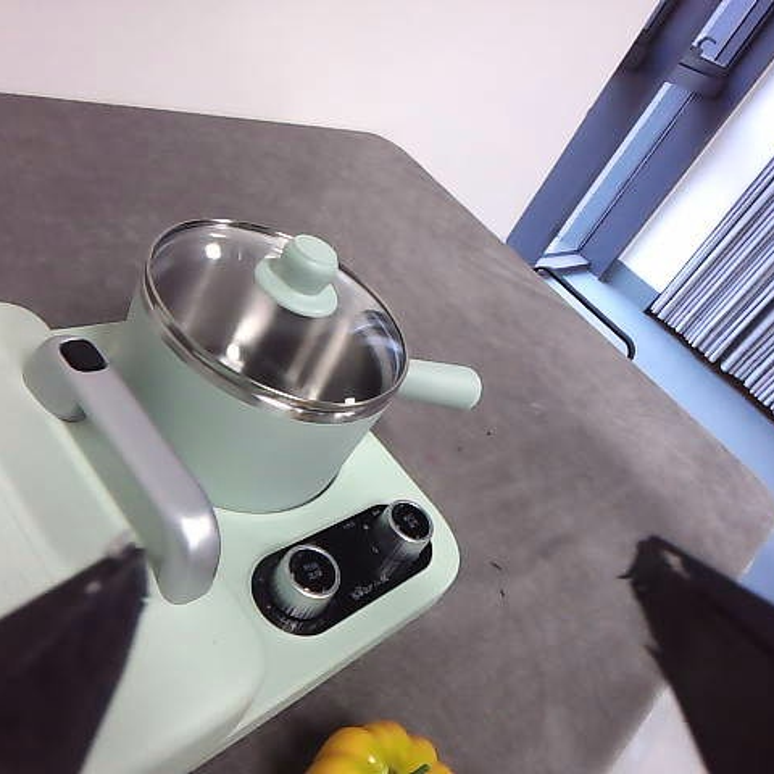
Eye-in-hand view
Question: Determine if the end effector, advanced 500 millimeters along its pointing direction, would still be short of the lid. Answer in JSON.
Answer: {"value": false}

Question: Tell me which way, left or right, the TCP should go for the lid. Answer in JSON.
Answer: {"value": "left"}

